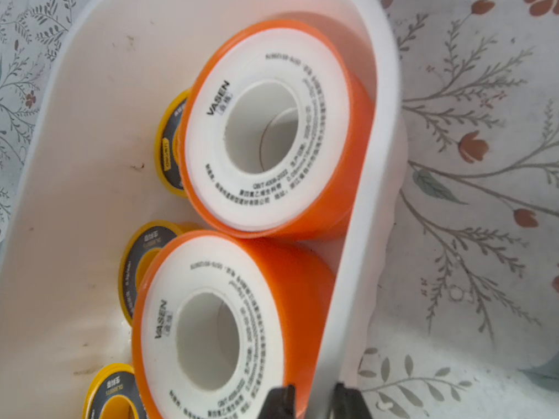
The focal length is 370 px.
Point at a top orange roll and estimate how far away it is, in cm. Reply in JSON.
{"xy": [279, 65], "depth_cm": 13.1}
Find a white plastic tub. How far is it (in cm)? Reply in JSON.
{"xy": [168, 10], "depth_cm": 16.0}
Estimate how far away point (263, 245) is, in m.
0.130
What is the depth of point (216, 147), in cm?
13.8
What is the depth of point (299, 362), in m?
0.116
